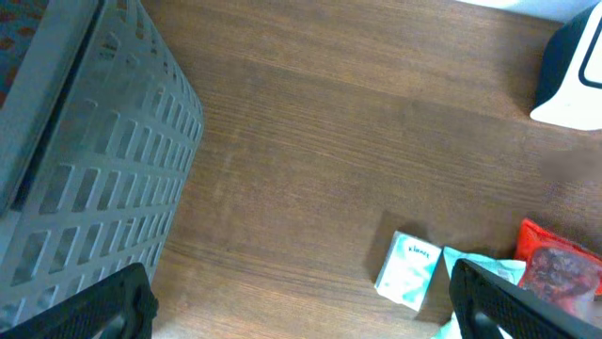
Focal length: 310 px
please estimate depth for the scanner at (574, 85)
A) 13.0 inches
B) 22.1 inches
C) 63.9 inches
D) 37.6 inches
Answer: A) 13.0 inches
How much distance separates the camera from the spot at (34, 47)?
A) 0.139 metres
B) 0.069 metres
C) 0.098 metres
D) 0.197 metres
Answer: A) 0.139 metres
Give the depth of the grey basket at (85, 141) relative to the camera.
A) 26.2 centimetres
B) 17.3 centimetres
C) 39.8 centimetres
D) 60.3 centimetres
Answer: B) 17.3 centimetres
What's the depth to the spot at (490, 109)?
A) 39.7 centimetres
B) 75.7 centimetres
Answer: A) 39.7 centimetres
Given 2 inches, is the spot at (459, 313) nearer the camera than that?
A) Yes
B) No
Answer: B) No
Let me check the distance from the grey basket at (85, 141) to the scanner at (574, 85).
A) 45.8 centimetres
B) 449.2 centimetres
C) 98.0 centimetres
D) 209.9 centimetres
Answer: A) 45.8 centimetres
